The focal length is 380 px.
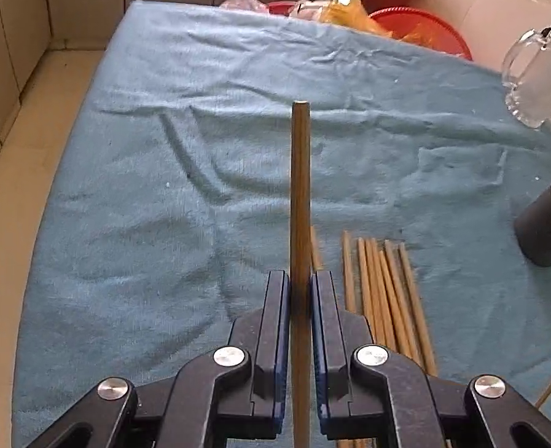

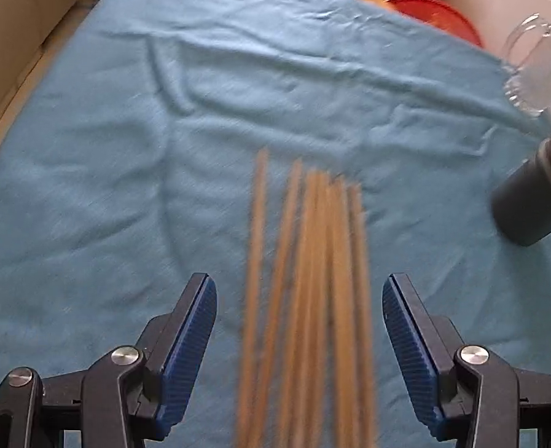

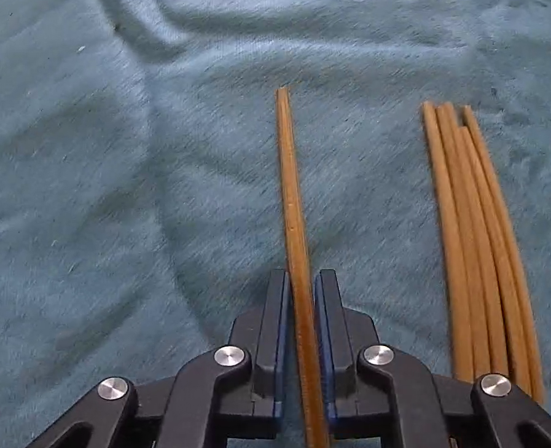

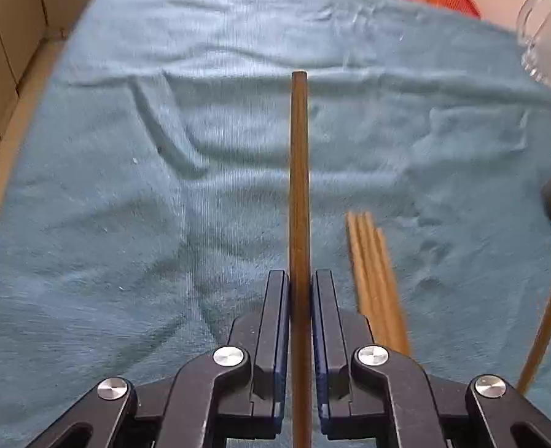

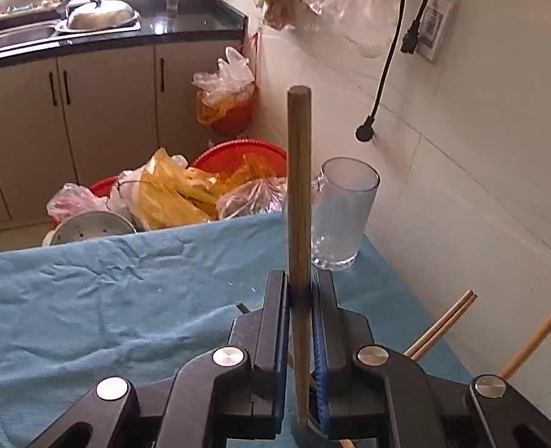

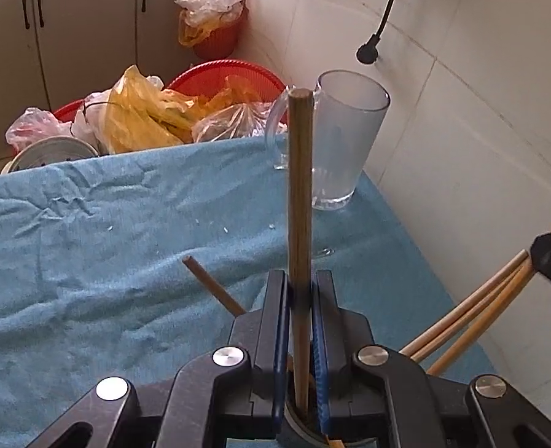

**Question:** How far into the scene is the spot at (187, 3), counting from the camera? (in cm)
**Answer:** The spot at (187, 3) sits about 97.6 centimetres away.

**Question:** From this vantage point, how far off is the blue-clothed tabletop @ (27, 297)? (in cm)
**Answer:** Roughly 31.4 centimetres from the viewpoint.

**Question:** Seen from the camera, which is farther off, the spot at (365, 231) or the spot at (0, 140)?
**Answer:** The spot at (0, 140) is deeper.

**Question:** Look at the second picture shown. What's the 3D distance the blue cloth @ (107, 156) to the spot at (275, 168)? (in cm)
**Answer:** About 13.5 centimetres.

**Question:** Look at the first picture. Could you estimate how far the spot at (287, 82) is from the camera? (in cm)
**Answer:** Roughly 40.6 centimetres.

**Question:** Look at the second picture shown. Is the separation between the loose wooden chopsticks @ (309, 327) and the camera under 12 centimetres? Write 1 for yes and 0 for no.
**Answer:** 0

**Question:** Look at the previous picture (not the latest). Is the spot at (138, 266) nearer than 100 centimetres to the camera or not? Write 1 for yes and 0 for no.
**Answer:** 1

